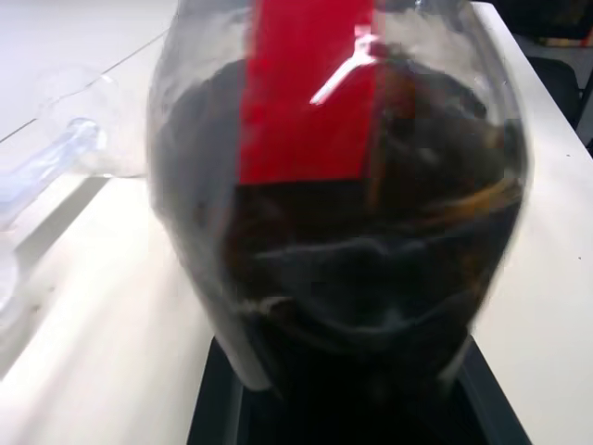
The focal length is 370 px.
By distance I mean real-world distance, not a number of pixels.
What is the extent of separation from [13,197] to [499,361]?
0.661 ft

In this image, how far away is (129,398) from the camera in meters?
0.128

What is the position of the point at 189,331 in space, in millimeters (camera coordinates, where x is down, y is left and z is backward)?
(43, 43, -146)

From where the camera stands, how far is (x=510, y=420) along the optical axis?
2.37 inches

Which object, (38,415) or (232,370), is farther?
(38,415)

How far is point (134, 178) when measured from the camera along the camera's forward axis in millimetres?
219

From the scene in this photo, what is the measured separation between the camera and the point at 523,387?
0.125 meters

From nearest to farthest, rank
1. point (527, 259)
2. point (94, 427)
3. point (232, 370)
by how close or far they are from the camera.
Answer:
point (232, 370), point (94, 427), point (527, 259)

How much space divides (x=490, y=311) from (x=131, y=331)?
14.6 cm

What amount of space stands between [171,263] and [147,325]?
3.3cm

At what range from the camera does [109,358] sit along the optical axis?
0.453 ft

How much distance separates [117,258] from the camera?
6.86 inches

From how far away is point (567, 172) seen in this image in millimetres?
211

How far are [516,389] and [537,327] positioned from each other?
1.17 inches

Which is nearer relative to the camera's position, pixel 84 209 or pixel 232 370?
pixel 232 370

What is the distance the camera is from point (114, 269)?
170 mm

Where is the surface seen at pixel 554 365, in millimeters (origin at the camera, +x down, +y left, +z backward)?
(51, -93, -130)

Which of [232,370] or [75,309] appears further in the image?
[75,309]

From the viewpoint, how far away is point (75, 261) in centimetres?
17.3

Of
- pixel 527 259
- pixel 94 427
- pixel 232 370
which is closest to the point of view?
pixel 232 370

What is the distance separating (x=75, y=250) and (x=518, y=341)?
7.87 inches

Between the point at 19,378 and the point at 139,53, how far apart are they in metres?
0.333

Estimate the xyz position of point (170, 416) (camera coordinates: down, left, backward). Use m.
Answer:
(0.065, 0.043, -0.123)
